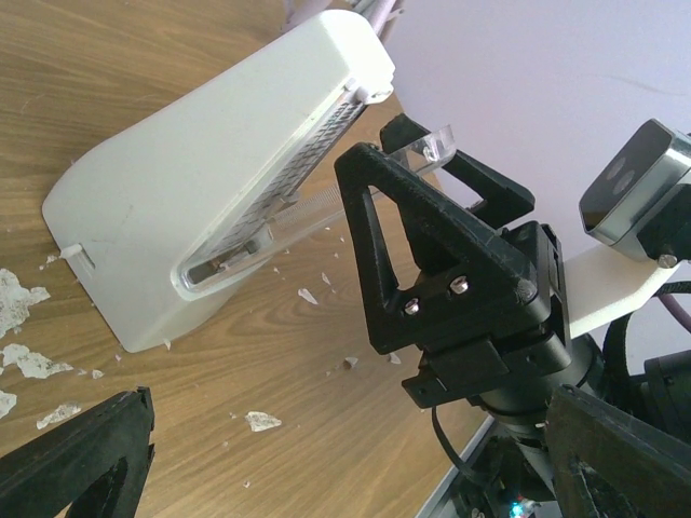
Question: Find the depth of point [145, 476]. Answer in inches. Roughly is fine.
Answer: 4

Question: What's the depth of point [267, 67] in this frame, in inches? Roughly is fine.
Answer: 6

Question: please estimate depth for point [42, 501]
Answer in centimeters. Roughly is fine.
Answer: 6

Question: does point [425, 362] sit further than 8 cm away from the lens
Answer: yep

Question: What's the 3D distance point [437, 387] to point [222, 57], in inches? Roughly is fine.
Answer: 16

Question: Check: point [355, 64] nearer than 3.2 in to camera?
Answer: nope

